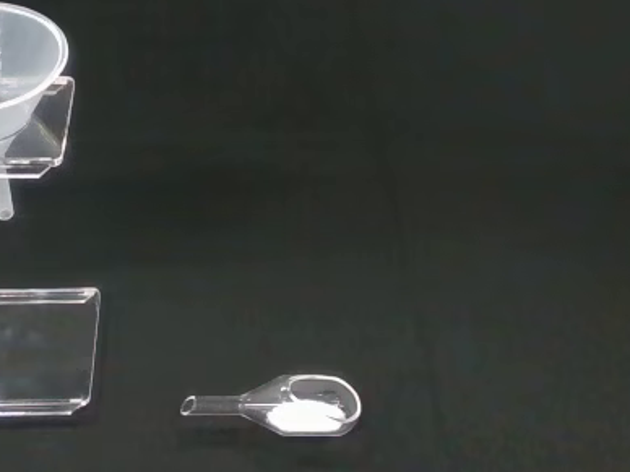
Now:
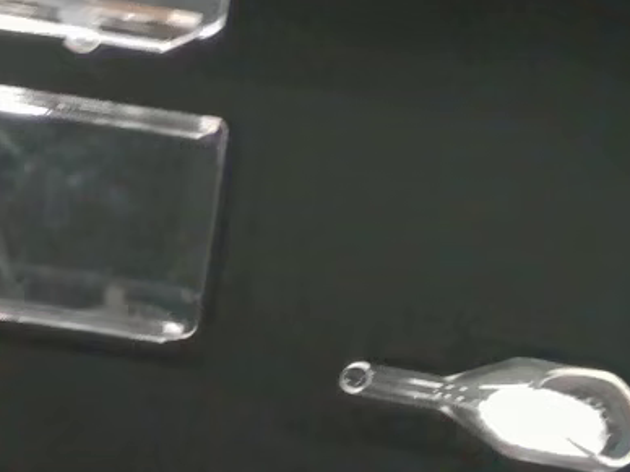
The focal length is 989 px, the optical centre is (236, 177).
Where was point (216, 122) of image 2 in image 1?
[93, 290]
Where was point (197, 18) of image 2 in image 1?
[51, 158]
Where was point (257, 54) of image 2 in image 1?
[115, 253]
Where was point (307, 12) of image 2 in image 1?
[145, 227]
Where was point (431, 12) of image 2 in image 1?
[220, 217]
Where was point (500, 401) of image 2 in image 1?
[278, 409]
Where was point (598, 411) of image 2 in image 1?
[336, 404]
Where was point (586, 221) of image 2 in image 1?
[325, 312]
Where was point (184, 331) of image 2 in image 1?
[82, 401]
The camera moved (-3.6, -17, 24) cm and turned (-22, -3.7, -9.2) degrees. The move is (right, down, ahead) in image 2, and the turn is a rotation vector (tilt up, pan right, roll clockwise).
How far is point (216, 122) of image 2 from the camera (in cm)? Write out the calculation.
Same point in image 1: (93, 290)
Lens distortion: small
With the camera's turn undone = (93, 290) rotated by (22, 3.7, 9.2) degrees = (169, -115)
Shift in y = -115 - 122 = -237 px
Pixels from centre = -115 - 177 = -292 px
Depth = (focal length × move down - pixels from centre × move ahead) / shift = (989 × (-17) - (-292) × 24) / (-237) = (-16813 - (-7008)) / (-237) = -9805 / (-237) = 41.4 cm
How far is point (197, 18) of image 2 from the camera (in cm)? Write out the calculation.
Same point in image 1: (51, 158)
Lens distortion: small
With the camera's turn undone = (51, 158) rotated by (22, 3.7, 9.2) degrees = (141, -269)
Shift in y = -269 - 18 = -287 px
Pixels from centre = -269 - 177 = -446 px
Depth = (focal length × move down - pixels from centre × move ahead) / shift = (989 × (-17) - (-446) × 24) / (-287) = (-16813 - (-10704)) / (-287) = -6109 / (-287) = 21.3 cm
